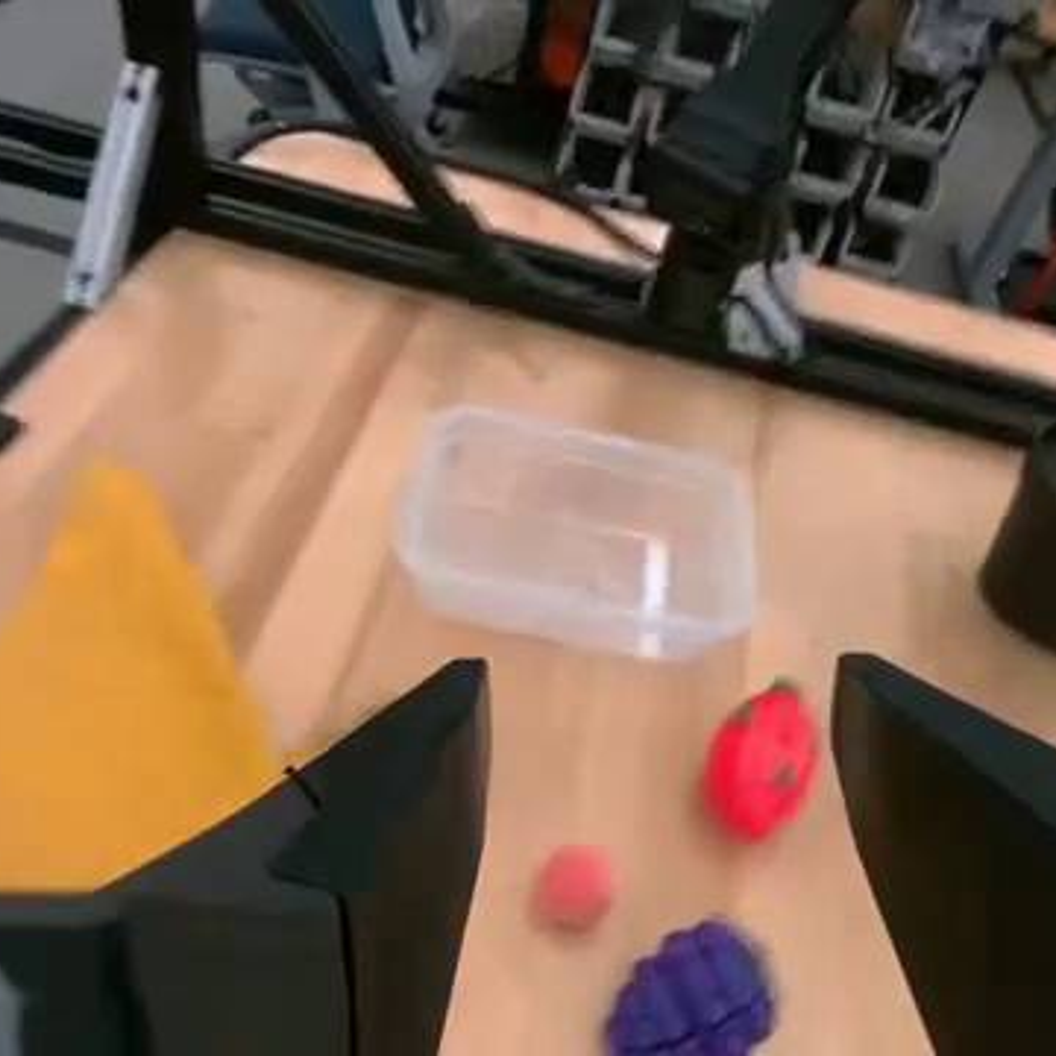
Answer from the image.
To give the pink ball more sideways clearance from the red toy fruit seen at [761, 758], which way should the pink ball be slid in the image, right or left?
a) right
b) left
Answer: b
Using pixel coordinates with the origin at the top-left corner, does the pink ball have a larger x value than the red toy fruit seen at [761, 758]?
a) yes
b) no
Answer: b
